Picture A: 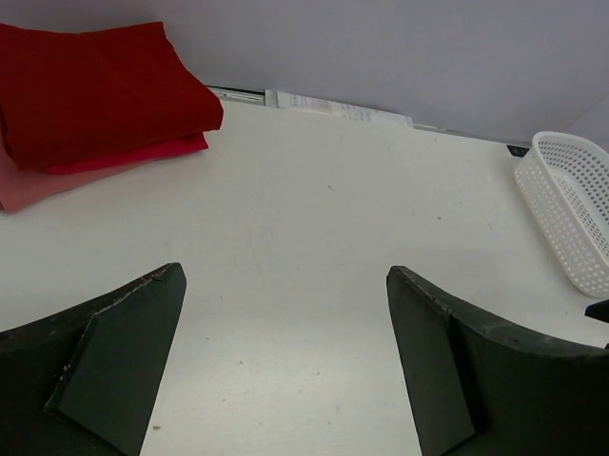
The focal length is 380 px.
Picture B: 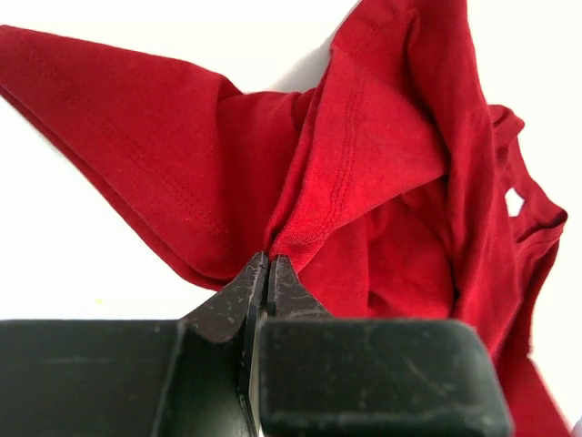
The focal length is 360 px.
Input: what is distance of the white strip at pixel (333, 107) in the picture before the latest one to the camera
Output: The white strip at pixel (333, 107) in the picture before the latest one has a depth from the camera of 72.7 centimeters.
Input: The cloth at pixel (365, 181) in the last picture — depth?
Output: From where the picture was taken, the cloth at pixel (365, 181) in the last picture is about 19.2 centimeters away.
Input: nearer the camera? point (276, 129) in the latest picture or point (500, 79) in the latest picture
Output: Comparing point (276, 129) in the latest picture and point (500, 79) in the latest picture, the smaller distance from the camera belongs to point (276, 129) in the latest picture.
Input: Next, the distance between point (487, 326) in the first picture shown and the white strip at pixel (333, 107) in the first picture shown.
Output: The vector from point (487, 326) in the first picture shown to the white strip at pixel (333, 107) in the first picture shown has a length of 69.6 centimeters.
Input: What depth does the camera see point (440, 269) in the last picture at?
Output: The camera sees point (440, 269) in the last picture at a depth of 28.7 centimeters.
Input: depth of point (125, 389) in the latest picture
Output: Along the camera's viewing axis, point (125, 389) in the latest picture is 3.1 centimeters out.
